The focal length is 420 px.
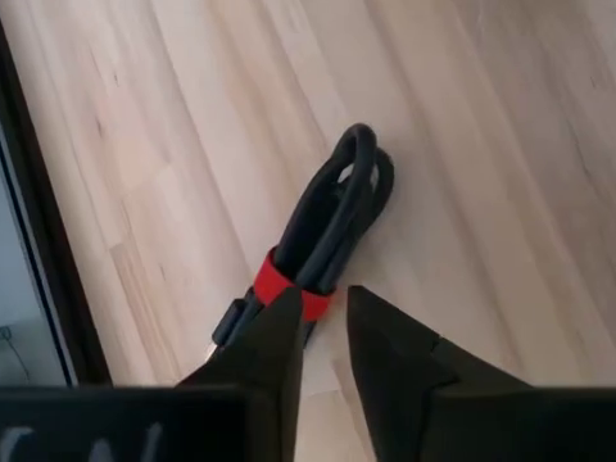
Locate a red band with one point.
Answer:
(268, 280)

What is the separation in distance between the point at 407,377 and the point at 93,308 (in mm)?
242

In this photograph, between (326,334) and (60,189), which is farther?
(60,189)

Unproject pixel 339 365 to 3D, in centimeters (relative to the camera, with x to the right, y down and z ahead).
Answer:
(1.3, 5.4, 16.8)

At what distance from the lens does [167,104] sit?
202mm

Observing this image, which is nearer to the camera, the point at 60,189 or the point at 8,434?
the point at 8,434

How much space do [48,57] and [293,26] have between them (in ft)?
0.592

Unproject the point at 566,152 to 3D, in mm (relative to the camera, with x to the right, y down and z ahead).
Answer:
(75, -23, 123)

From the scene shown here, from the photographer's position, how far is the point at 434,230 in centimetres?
14.4

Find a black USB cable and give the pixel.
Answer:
(334, 212)

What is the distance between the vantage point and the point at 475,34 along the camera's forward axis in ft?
0.431

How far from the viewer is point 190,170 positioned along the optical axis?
0.198 m

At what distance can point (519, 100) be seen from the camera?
0.127 m

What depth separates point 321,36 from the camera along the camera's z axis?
0.157 meters

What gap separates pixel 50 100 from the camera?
25.3 cm

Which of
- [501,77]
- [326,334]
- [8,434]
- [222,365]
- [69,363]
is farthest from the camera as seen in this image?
[69,363]

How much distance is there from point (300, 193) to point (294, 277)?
4.0cm

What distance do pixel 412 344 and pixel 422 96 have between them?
0.096 m

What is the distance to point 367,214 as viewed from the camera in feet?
0.476
